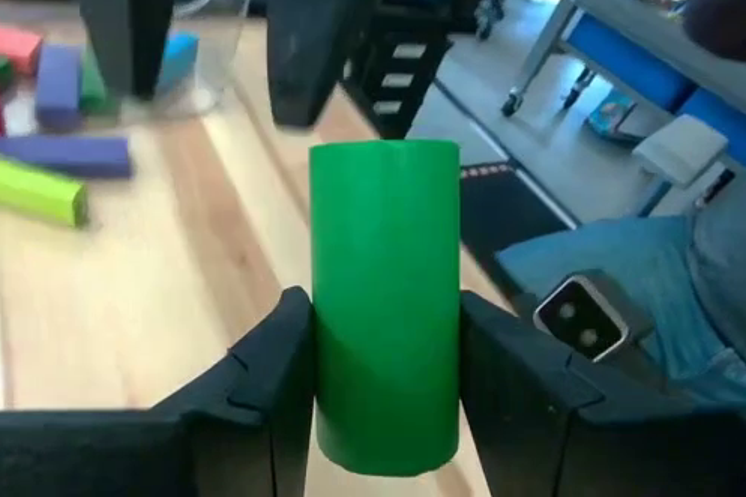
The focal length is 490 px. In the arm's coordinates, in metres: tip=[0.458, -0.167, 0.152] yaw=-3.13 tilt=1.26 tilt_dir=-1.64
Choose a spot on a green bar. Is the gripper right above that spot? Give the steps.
Green bar: at (386, 180)
Spot straight below the gripper: (381, 316)
Gap right in the picture: about -0.011 m
Gap up in the picture: about -0.006 m, ignoring height (the point only appears above the landing spot because of the viewpoint)
Picture right, in the arm's axes = (cos(yaw), sin(yaw)) = (cos(-3.13), sin(-3.13)) = (-1.000, -0.012)
Picture up, in the arm's axes = (-sin(yaw), cos(yaw)) = (0.012, -1.000)
Move = gap right * picture right + gap up * picture up = -0.011 * (-1.000, -0.012) + (-0.006) * (0.012, -1.000) = (0.011, 0.006) m
Goal = tip + move = (0.458, -0.167) + (0.011, 0.006) = (0.469, -0.161) m
Distance to move = sqrt(0.011^2 + 0.006^2) = 0.013 m
Lined up (within 0.02 m)? 0.013 < 0.02, so yes
